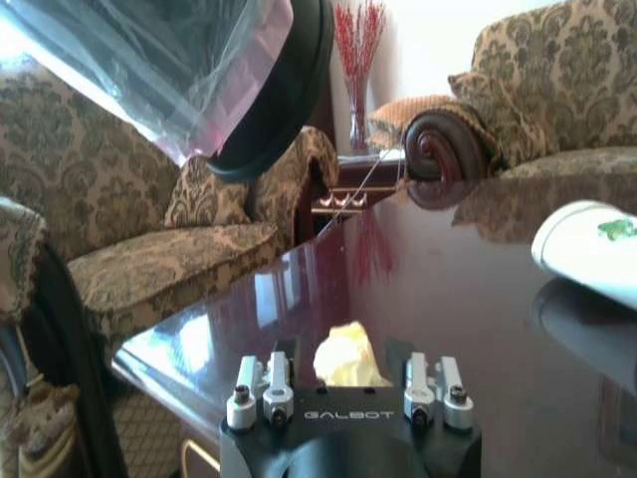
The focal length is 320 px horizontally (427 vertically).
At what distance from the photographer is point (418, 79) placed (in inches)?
86.96

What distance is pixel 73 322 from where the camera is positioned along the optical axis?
593mm

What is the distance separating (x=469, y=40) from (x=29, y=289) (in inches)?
87.91

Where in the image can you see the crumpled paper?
(346, 356)

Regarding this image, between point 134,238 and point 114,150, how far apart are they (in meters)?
0.256

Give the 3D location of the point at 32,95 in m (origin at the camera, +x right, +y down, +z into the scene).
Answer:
(-0.951, -0.362, 1.058)

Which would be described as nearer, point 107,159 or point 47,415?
point 47,415

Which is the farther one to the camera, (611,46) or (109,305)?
(611,46)

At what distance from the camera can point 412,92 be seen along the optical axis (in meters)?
2.248

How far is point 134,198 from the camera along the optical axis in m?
1.218

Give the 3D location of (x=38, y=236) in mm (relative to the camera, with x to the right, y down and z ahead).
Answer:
(-487, -7, 552)

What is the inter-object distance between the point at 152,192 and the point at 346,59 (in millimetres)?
1571

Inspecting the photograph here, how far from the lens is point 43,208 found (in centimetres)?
102.4

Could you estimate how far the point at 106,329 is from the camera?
0.667m

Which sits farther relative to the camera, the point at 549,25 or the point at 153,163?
the point at 549,25

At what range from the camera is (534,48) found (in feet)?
5.041

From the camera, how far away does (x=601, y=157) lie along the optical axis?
1126mm

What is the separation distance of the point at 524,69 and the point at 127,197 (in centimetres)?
181.8
